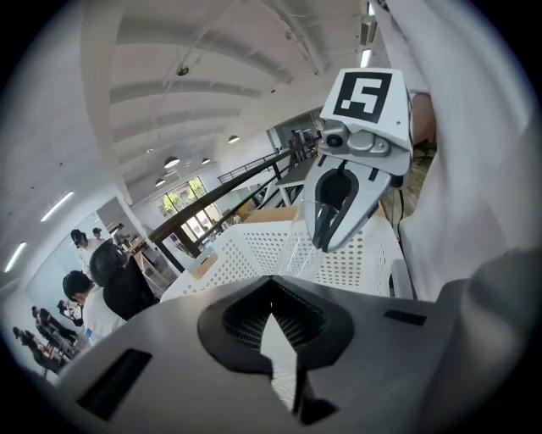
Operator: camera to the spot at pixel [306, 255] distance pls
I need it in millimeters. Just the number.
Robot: 148
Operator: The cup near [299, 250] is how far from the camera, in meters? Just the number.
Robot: 0.149
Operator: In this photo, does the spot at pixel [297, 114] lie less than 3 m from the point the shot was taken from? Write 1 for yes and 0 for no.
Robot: 0
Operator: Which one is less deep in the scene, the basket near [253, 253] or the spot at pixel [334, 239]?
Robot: spot at pixel [334, 239]
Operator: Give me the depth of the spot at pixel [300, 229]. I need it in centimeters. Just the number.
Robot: 14.8
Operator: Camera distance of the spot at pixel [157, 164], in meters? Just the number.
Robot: 4.329
